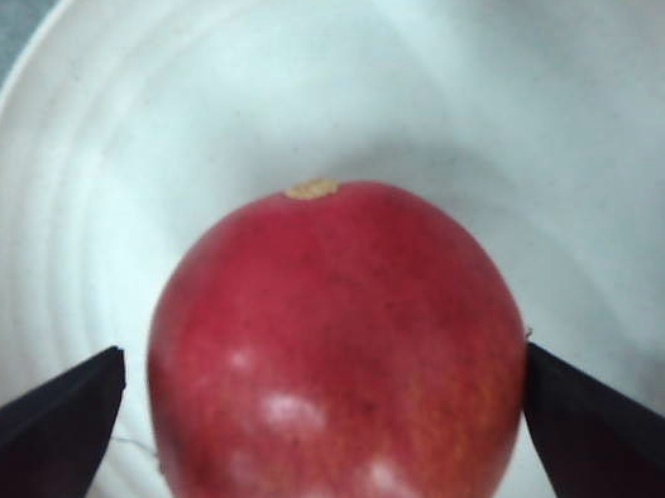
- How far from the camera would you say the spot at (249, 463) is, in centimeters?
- Approximately 9.0 cm
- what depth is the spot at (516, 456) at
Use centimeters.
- Approximately 16.0 cm
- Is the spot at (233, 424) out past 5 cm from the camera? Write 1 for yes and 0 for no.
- 1
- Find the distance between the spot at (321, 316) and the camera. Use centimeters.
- Approximately 9.2 cm
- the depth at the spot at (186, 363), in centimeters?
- Approximately 9.6 cm
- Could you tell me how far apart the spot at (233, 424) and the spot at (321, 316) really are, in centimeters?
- Approximately 2.2 cm
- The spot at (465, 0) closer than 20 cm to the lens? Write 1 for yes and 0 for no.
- 1
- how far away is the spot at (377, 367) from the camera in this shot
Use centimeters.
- Approximately 9.1 cm
